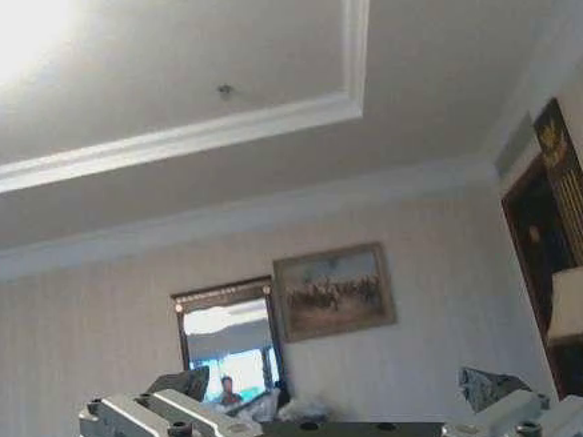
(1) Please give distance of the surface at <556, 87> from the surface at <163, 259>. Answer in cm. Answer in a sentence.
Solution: Going straight from the surface at <556, 87> to the surface at <163, 259> covers 285.0 centimetres.
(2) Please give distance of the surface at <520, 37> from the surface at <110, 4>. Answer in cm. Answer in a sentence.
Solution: Going straight from the surface at <520, 37> to the surface at <110, 4> covers 195.4 centimetres.
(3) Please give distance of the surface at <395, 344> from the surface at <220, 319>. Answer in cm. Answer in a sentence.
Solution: Going straight from the surface at <395, 344> to the surface at <220, 319> covers 125.7 centimetres.
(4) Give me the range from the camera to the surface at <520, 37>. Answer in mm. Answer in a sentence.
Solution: The camera is separated from the surface at <520, 37> by 2670 millimetres.
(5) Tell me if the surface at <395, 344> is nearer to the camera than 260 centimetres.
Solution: no
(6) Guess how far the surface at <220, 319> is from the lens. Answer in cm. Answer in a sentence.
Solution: In camera coordinates, the surface at <220, 319> has a depth of 374.0 centimetres.
